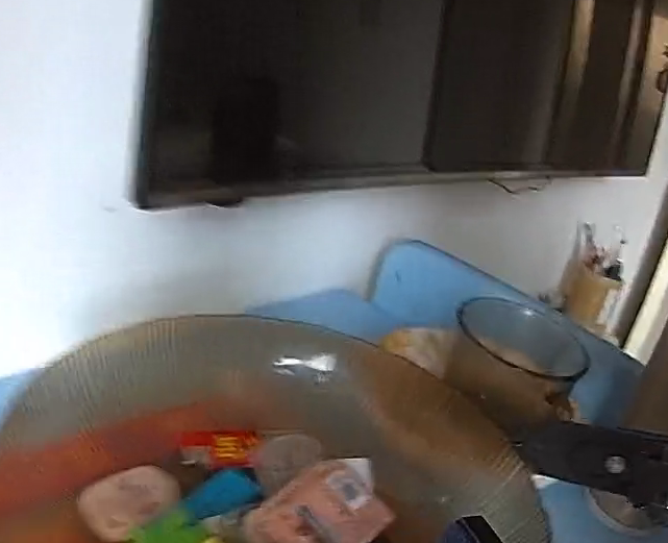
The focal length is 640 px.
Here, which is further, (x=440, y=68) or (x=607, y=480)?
(x=440, y=68)

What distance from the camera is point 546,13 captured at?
549mm

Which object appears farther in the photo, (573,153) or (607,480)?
(573,153)

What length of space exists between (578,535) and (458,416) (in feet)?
0.462

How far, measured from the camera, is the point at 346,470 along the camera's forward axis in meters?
0.328

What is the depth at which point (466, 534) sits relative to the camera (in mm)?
100

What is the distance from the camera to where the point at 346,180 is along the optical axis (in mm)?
430

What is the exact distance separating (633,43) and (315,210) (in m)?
0.518

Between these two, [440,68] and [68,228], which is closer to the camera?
[68,228]

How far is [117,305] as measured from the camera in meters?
0.459

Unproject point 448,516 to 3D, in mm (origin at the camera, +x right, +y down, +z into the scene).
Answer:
(69, 136, 343)

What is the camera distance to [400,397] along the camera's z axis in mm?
389

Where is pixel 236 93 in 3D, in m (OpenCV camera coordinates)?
(-0.050, -0.097, 0.334)

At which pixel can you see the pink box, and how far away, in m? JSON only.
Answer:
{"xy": [322, 512], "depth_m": 0.299}

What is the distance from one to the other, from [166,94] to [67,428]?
0.182m

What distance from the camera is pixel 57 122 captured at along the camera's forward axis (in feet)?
1.196

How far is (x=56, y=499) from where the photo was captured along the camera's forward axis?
28.1 centimetres

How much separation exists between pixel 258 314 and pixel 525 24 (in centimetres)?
35.9
